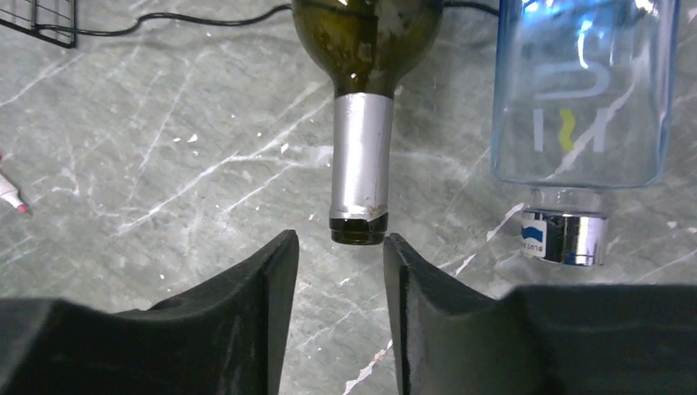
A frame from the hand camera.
<question>Seen from the camera, is the motion right or left when the hand shifts sideways from where the silver cap at pixel (562, 236) is to where the dark green bottle at pixel (366, 37) is?
Options: left | right</question>
<answer>left</answer>
<question>After turning the image 90 degrees counterclockwise, is the dark green bottle at pixel (366, 37) above or below the blue bottle at pixel (587, 49)?
Options: below | above</question>
<answer>below</answer>
<question>Which way should the blue bottle at pixel (587, 49) slide to get farther from the centre of the photo, right or left?
Options: right | left</question>
<answer>right</answer>
<question>If this photo were placed immediately to the right of another photo, would the silver cap at pixel (562, 236) be closer to the join than to this photo's outer edge?
Options: yes | no</question>
<answer>no</answer>
<question>Measuring distance in pixels from the image's bottom edge, which of the blue bottle at pixel (587, 49) or the silver cap at pixel (562, 236) is closer?
Options: the silver cap | the blue bottle</question>
<answer>the silver cap</answer>
